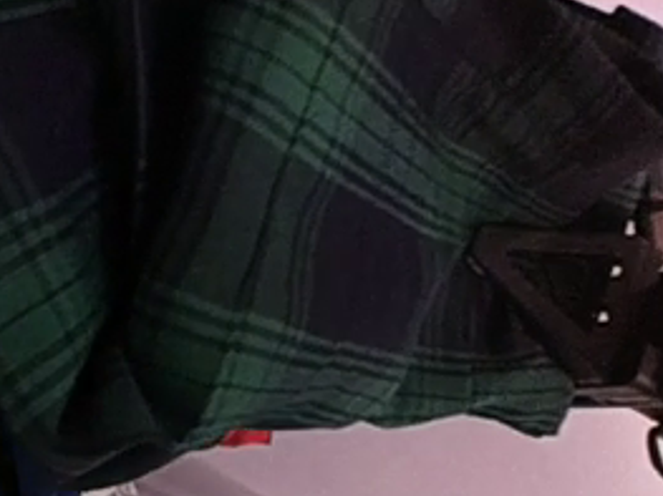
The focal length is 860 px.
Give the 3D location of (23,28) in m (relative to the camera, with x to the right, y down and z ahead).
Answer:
(-0.073, -0.055, 0.197)

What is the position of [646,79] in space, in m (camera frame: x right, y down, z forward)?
(0.132, -0.071, 0.342)

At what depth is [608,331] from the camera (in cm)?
35.1

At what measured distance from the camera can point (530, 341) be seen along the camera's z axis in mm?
358

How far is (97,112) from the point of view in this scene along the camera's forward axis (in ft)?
0.697

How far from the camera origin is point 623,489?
591 millimetres

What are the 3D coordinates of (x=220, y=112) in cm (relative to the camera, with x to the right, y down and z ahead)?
(-2.8, -3.5, 21.8)

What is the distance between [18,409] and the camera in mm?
202

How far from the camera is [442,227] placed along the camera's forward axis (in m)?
0.312

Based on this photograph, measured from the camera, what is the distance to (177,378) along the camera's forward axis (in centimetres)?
21.4

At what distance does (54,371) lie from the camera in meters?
0.204

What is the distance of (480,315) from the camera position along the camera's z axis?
35.1 cm

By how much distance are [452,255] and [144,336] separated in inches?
6.00
